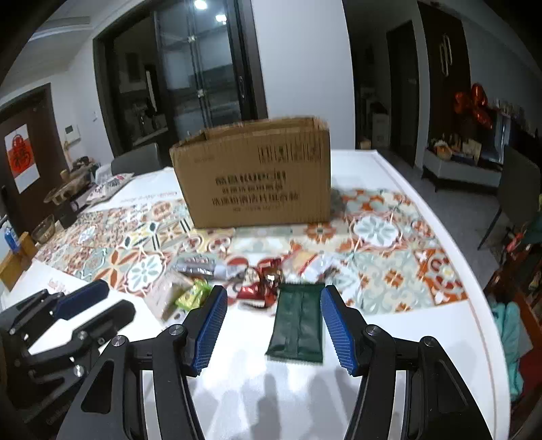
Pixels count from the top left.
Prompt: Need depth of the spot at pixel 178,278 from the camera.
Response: 24 centimetres

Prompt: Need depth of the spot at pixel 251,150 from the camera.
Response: 26 centimetres

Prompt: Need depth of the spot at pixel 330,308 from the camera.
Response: 10 centimetres

